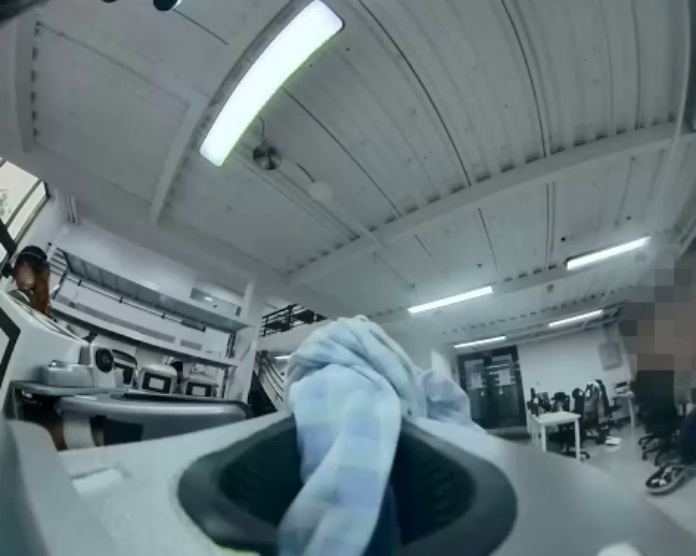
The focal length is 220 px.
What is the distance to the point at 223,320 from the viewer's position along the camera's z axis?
2.08 m

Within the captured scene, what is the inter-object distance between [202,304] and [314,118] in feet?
6.01

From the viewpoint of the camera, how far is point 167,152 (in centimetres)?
157.9

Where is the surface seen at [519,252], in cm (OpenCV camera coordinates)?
(233.0, -39.3, 259.8)

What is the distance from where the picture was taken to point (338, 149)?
176.0cm

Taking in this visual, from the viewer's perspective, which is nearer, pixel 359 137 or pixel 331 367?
pixel 331 367

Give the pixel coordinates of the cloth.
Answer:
(333,502)

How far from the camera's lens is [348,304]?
416.9 centimetres

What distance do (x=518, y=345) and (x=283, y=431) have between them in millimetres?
6430

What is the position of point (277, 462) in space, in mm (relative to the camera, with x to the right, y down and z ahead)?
(-29, 74, 70)

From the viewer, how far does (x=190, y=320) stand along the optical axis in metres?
2.15

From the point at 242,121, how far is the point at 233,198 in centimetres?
112.3

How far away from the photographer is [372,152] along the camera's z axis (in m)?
1.77

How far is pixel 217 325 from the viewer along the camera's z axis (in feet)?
7.41

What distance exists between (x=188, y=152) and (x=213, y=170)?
28.7 centimetres

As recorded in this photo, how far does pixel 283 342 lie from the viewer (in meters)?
5.79

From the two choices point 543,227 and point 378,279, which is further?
point 378,279

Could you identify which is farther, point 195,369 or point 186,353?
point 195,369
